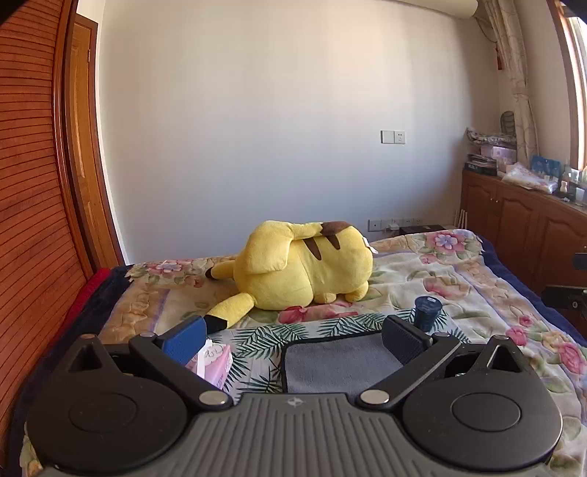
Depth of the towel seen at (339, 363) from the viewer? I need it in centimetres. Estimated at 49.8 cm.
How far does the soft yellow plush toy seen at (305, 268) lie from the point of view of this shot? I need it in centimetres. It's roughly 70.2 cm from the lens.
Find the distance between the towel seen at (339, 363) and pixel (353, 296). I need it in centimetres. Around 27.3 cm, point to point.
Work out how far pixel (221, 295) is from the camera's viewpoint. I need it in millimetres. 782 mm, roughly.
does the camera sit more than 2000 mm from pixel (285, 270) No.
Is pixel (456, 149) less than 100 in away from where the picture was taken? Yes.
